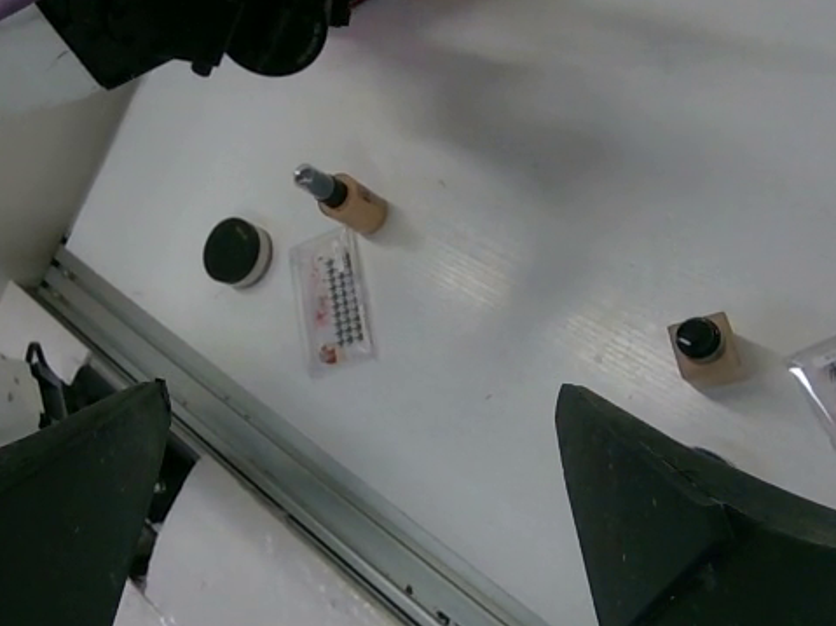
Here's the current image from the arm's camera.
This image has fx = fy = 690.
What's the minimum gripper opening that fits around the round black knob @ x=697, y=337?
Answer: 23 millimetres
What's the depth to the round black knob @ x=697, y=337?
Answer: 351 millimetres
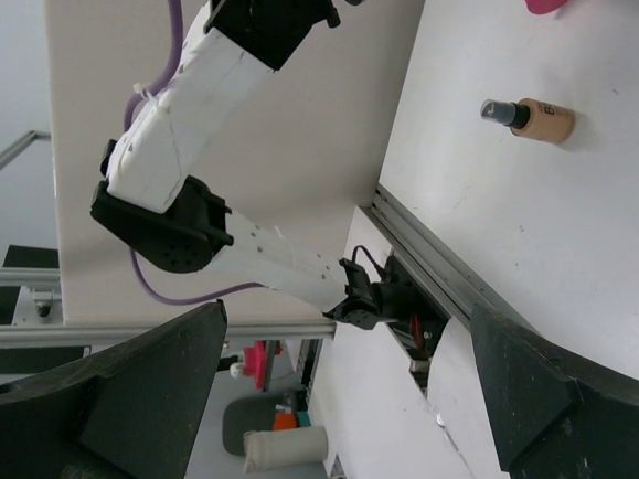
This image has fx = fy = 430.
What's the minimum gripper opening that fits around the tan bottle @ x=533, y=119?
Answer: 34 millimetres
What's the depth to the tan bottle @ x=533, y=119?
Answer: 407 millimetres
